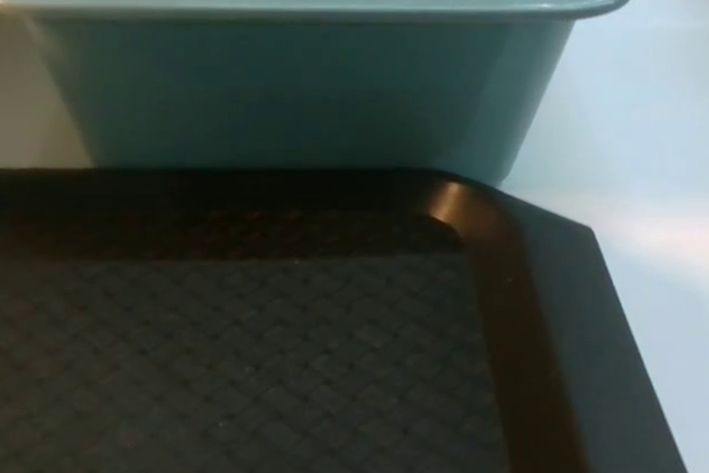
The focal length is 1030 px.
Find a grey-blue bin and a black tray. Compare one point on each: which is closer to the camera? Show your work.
Grey-blue bin: pixel (210, 79), depth ≈ 35.9 cm
Black tray: pixel (119, 439), depth ≈ 30.0 cm
Compare the depths: 30.0 < 35.9
Closer: black tray
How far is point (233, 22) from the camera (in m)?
0.337
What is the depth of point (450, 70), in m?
0.360
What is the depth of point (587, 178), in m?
0.421
